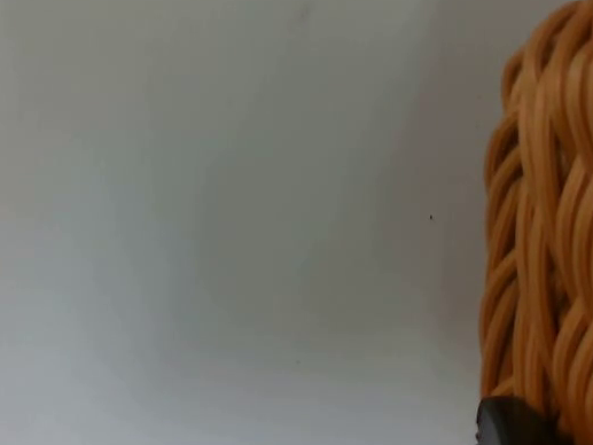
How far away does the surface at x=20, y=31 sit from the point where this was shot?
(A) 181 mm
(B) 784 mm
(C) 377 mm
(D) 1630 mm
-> A
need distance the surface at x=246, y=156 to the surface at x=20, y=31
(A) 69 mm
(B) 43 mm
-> A
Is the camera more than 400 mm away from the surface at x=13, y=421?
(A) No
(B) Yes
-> A
